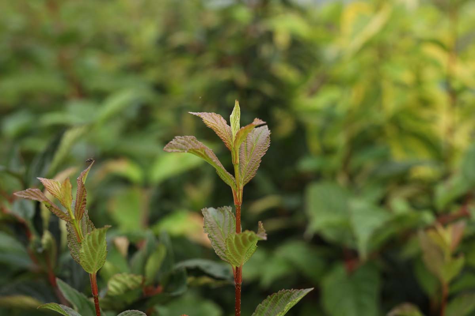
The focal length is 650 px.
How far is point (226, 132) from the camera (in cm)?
42.0
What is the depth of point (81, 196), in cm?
41.1
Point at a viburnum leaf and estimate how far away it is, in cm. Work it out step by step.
Pixel: (200, 153)
Edge pixels: (175, 138), (234, 180)
Apparent size = √((234 - 175)² + (180 - 138)²) = 72 px
Actual size ≈ 4.6 cm
Depth = focal length × actual size / apparent size = 650 × 4.6 / 72 = 41.5 cm
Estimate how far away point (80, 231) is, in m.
0.41
